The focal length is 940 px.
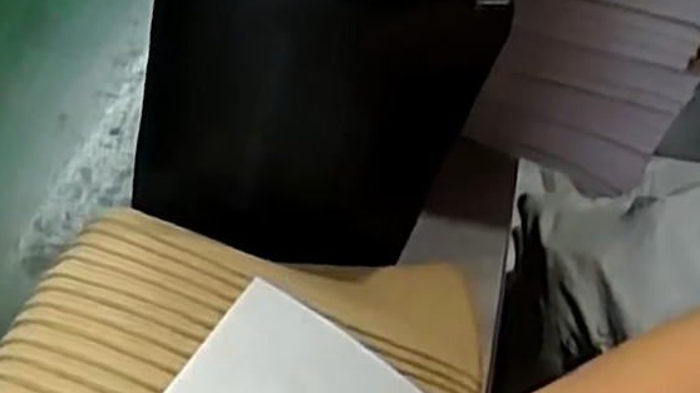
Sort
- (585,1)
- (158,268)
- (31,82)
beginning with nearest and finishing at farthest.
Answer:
1. (158,268)
2. (585,1)
3. (31,82)

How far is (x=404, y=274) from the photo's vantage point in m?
0.520

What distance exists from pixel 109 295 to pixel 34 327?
0.036 m

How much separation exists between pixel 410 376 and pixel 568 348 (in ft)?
1.338

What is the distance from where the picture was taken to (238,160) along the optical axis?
47.7cm

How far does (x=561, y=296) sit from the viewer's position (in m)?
0.851

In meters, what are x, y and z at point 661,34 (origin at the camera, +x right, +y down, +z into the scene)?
(0.203, -0.106, 0.630)

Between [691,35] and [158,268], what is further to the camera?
[691,35]

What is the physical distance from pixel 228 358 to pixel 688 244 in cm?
56.7

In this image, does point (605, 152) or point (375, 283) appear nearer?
point (375, 283)

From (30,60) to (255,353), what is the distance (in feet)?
1.383

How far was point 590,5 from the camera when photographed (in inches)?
24.65

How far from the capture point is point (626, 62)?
0.649 meters

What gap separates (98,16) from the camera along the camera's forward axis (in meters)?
0.801

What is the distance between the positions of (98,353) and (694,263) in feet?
1.969

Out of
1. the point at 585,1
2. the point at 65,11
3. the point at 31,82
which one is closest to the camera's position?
the point at 585,1

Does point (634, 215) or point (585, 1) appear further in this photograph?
point (634, 215)

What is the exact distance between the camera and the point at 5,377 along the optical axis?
0.403 m

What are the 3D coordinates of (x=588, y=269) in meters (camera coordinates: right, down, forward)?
(0.211, 0.064, 0.859)

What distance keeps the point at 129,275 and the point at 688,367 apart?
242mm

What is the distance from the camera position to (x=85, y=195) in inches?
25.41

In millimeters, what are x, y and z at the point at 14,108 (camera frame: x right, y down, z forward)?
(-253, -66, 696)

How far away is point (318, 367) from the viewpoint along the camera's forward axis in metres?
0.427
